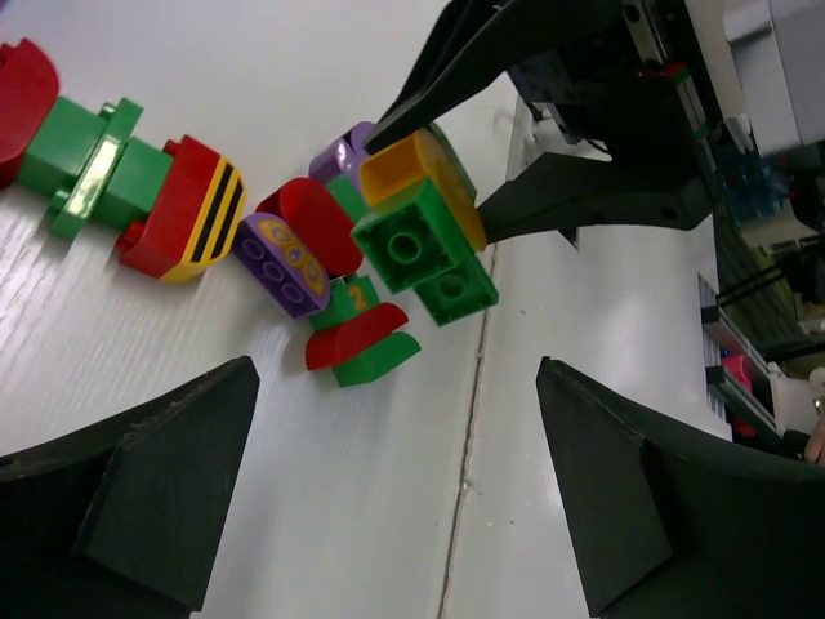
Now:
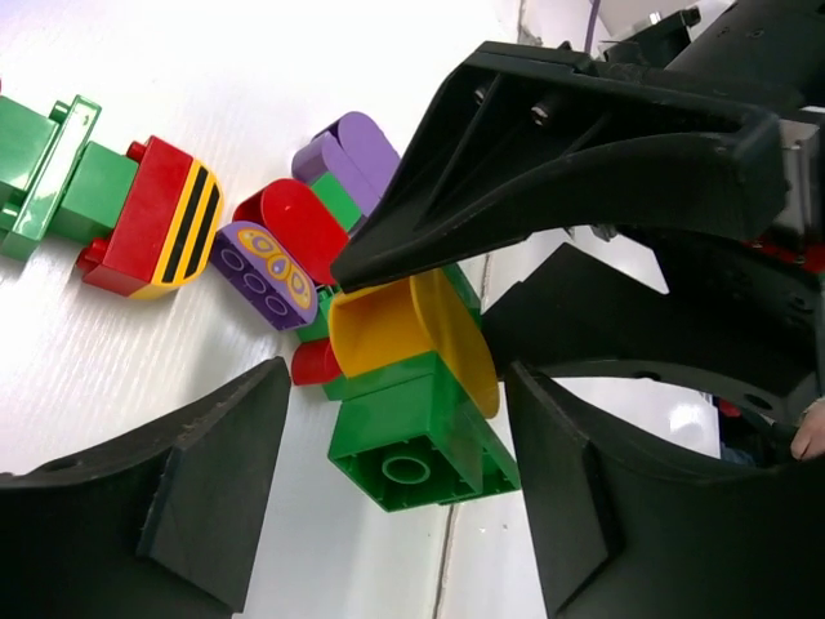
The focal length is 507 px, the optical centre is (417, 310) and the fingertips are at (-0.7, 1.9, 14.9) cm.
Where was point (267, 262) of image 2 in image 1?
[284, 250]
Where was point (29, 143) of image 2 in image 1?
[81, 136]
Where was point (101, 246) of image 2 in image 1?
[138, 228]
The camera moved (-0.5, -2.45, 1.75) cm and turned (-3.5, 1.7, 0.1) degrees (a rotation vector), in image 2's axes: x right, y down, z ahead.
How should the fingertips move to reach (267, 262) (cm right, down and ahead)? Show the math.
Same point in image 1: (284, 250)
Lens distortion: small
With the camera's turn undone = (284, 250) rotated by (3.5, -1.7, -0.1) degrees = (266, 218)
Shift in y = 218 − 262 = -44 px
Pixels from centre = 218 − 310 = -92 px
Depth = (focal length × move down − pixels from centre × move ahead) ÷ shift = (507 × (-2.45) − (-92) × 1.75) ÷ (-44) = (-1242.15 − (-161)) ÷ (-44) = -1081.15 ÷ (-44) = 24.6 cm
Right of the camera = (x − centre x) × depth ÷ focal length = (267 − 417) × 24.6 ÷ 507 = -7.3 cm
Down from the camera = (y − centre y) × depth ÷ focal length = (262 − 310) × 24.6 ÷ 507 = -2.3 cm
From the fingertips = (right, down, depth) − fingertips = (-7.3, -2.3, 24.6) − (-0.7, 1.9, 14.9) = (-6.6, -4.2, 9.7) cm
Between the fingers? no
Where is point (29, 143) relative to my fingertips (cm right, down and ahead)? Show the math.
Same point in image 1: (81, 136)
Lens distortion: small
With the camera's turn undone = (81, 136) rotated by (3.5, -1.7, -0.1) degrees = (50, 97)
Shift in y = 97 − 143 = -46 px
Pixels from centre = 97 − 310 = -213 px
Depth = (focal length × move down − pixels from centre × move ahead) ÷ shift = (507 × (-2.45) − (-213) × 1.75) ÷ (-46) = (-1242.15 − (-372.75)) ÷ (-46) = -869.4 ÷ (-46) = 18.9 cm
Right of the camera ≈ -14.7 cm
Down from the camera ≈ -6.3 cm
From the fingertips = (right, down, depth) − fingertips = (-14.7, -6.3, 18.9) − (-0.7, 1.9, 14.9) = (-14.0, -8.2, 4.0) cm
Between the fingers? no
